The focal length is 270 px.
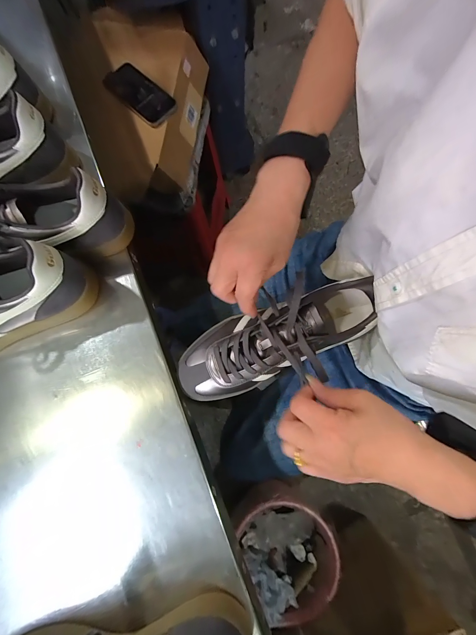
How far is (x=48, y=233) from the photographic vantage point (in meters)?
0.30

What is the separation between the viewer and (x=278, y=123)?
1.36m

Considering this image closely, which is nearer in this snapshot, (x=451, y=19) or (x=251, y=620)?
(x=451, y=19)

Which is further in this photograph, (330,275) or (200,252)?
(200,252)

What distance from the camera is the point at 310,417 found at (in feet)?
0.78

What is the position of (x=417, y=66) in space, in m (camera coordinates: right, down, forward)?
(0.129, -0.180, 0.195)

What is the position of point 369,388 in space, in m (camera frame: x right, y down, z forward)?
(0.185, 0.100, 0.381)

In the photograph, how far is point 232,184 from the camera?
4.092 ft

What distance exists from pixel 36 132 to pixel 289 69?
159.2cm

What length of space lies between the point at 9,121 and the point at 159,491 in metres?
0.49

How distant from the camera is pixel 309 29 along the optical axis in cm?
137.6

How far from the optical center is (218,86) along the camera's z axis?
0.76m

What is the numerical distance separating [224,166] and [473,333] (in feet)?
3.64

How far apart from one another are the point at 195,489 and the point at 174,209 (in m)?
0.65

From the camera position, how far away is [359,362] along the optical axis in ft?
1.25

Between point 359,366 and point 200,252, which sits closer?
point 359,366

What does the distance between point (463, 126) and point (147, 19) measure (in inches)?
29.92

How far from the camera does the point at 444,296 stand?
0.20m

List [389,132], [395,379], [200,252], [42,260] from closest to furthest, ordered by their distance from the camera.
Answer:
[389,132] < [42,260] < [395,379] < [200,252]

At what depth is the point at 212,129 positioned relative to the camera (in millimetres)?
874

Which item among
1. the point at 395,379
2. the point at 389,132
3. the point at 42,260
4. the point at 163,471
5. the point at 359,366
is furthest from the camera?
the point at 359,366

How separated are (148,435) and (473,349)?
325 mm

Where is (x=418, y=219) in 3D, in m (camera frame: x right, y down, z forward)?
(0.125, -0.067, 0.187)
